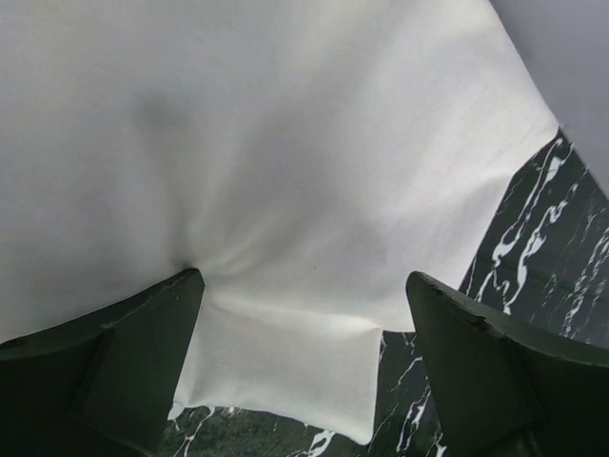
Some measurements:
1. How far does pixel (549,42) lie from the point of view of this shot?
202 mm
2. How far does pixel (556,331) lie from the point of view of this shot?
371 mm
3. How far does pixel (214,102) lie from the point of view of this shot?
138 mm
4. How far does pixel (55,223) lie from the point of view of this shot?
124 mm
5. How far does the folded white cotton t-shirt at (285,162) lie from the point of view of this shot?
158 mm
